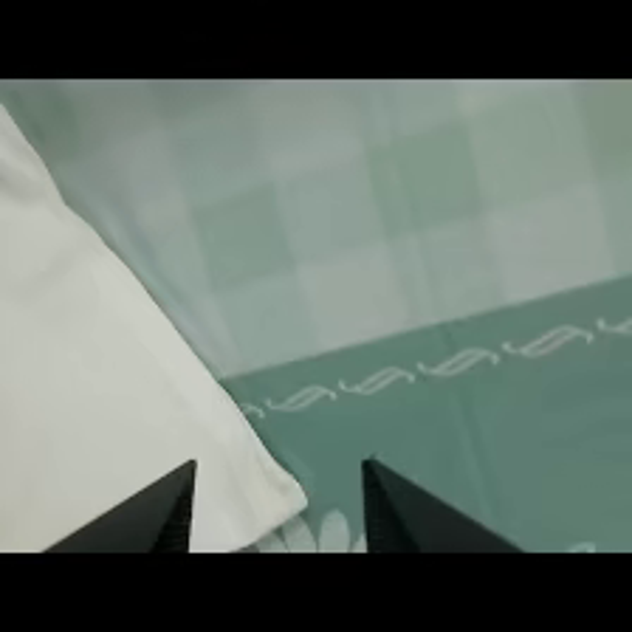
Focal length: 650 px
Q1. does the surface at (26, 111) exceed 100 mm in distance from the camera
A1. yes

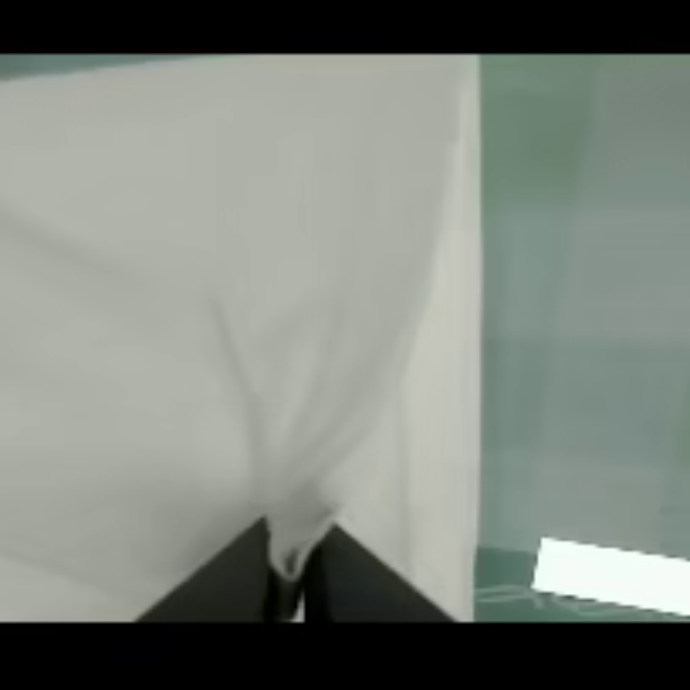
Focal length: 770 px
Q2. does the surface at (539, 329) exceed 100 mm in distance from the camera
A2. yes

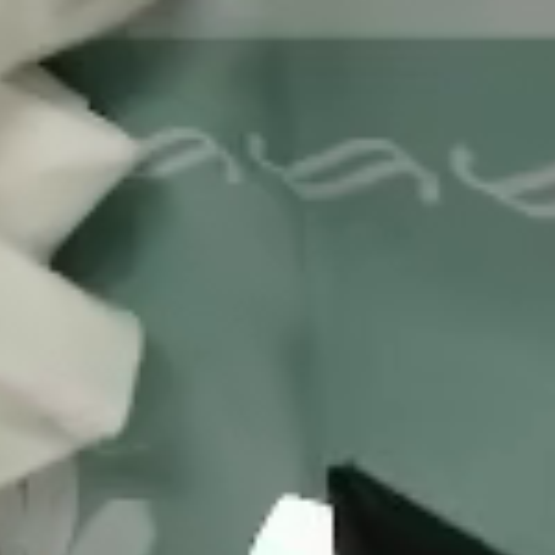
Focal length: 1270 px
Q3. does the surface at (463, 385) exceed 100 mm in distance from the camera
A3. yes

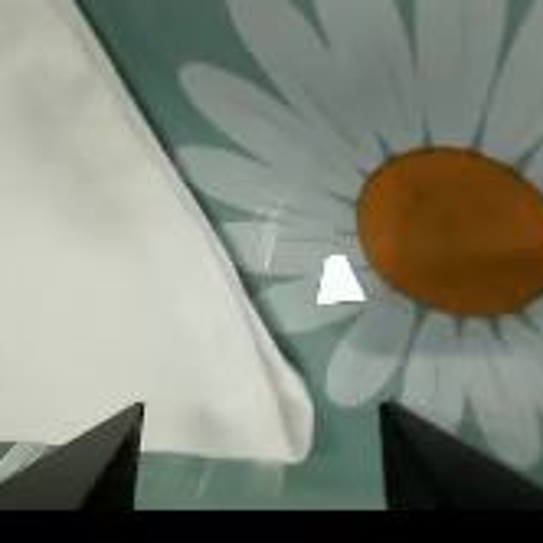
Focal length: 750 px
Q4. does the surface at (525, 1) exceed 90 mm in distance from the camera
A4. yes

